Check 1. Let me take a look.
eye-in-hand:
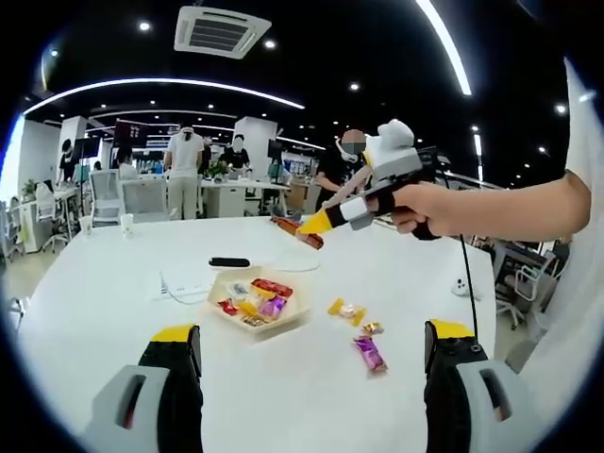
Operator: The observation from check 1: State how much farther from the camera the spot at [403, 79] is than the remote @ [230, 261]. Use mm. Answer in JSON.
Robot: {"value_mm": 1879}
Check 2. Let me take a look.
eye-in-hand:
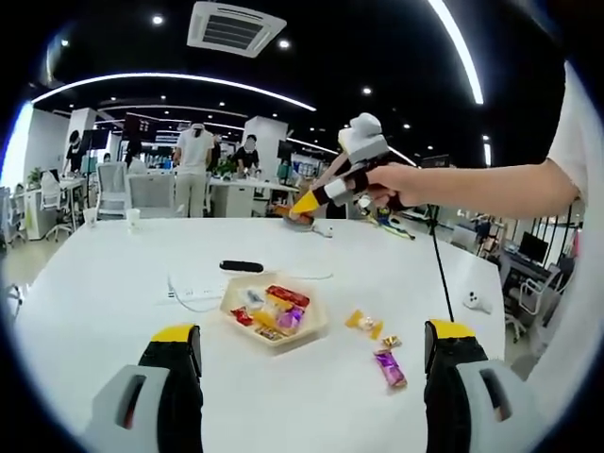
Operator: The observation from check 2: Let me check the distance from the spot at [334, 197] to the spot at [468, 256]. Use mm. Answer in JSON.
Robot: {"value_mm": 1428}
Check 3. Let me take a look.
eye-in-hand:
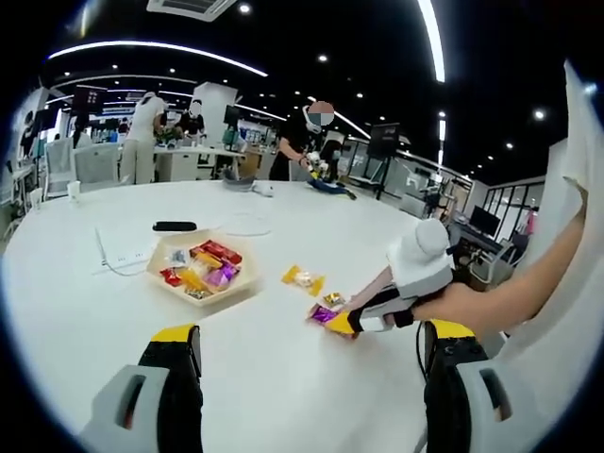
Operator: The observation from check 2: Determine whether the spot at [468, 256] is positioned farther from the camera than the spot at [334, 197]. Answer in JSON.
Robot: {"value": true}
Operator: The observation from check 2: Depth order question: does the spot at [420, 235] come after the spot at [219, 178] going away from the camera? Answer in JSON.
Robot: {"value": false}
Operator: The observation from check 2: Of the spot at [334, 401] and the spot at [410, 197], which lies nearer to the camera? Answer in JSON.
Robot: {"value": "spot at [334, 401]"}
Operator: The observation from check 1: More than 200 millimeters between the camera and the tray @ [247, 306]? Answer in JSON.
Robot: {"value": true}
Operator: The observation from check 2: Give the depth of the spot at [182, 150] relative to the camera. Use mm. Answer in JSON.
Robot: {"value_mm": 1753}
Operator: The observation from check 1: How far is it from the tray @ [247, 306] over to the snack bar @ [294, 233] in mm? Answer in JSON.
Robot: {"value_mm": 181}
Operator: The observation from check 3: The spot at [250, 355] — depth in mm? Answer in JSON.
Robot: {"value_mm": 210}
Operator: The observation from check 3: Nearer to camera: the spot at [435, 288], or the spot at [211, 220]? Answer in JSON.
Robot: {"value": "spot at [435, 288]"}
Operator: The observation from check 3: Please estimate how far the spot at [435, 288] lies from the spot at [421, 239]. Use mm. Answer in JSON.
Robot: {"value_mm": 58}
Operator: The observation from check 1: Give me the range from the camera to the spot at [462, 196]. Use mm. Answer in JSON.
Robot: {"value_mm": 188}
